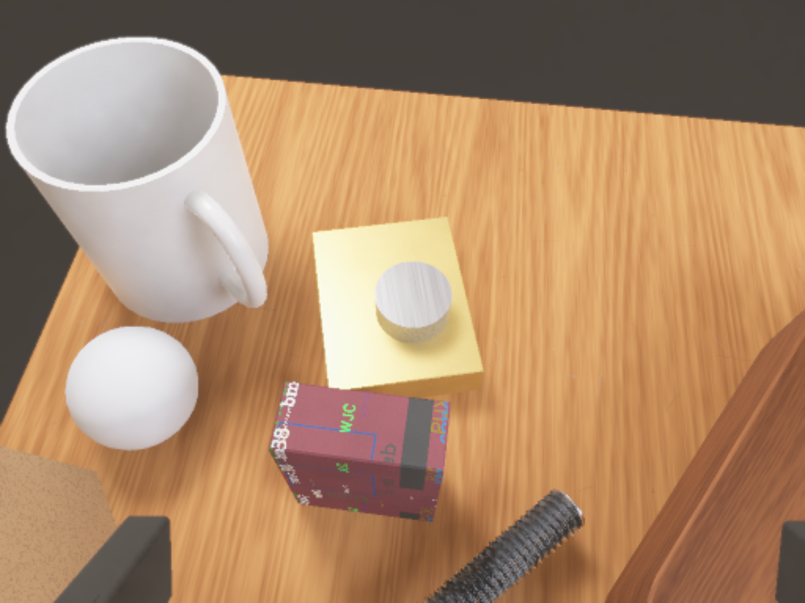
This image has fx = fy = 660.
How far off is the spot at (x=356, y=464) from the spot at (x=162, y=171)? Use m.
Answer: 0.139
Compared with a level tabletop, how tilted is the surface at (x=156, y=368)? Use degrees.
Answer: 38
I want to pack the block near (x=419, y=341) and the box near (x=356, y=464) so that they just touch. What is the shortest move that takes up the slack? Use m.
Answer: 0.021
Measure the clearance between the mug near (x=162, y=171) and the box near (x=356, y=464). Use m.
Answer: 0.059
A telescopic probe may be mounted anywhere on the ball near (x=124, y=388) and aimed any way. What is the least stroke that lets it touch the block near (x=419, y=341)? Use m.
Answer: 0.060
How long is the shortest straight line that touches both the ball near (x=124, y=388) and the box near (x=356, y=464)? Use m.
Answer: 0.054
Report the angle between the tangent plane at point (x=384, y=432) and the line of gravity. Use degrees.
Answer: 90
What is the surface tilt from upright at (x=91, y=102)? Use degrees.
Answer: 0
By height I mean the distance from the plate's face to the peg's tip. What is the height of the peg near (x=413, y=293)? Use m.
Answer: 0.017
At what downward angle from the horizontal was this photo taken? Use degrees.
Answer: 60
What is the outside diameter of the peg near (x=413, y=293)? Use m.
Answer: 0.037
